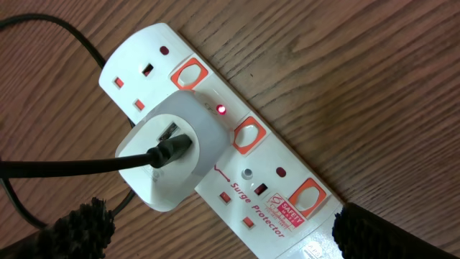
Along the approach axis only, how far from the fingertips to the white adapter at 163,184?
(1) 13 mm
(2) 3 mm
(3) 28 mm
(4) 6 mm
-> 3
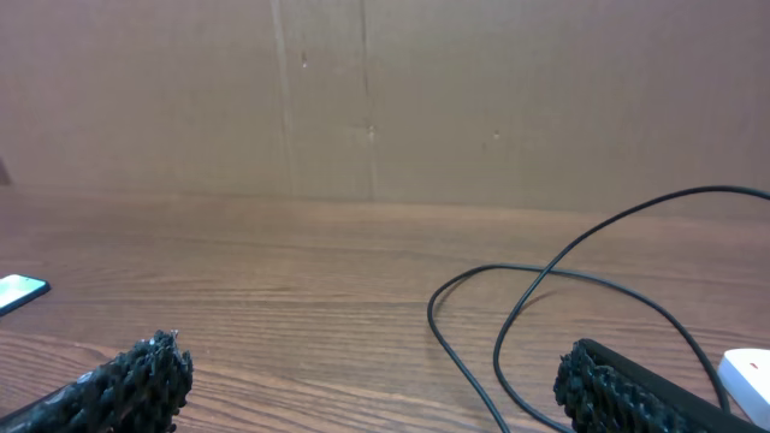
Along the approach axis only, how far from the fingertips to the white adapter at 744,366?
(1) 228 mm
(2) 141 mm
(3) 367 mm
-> 2
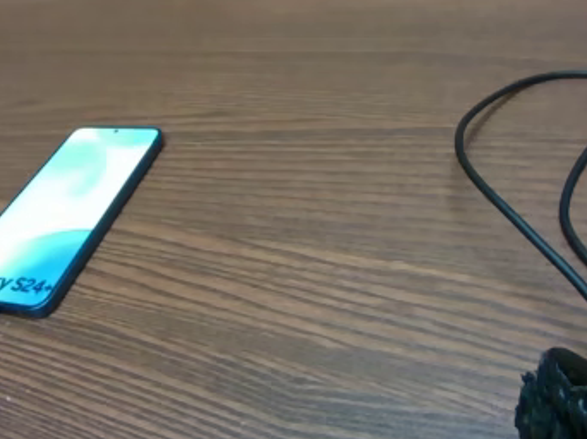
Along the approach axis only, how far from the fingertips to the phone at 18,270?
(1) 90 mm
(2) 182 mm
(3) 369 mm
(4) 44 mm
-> 2
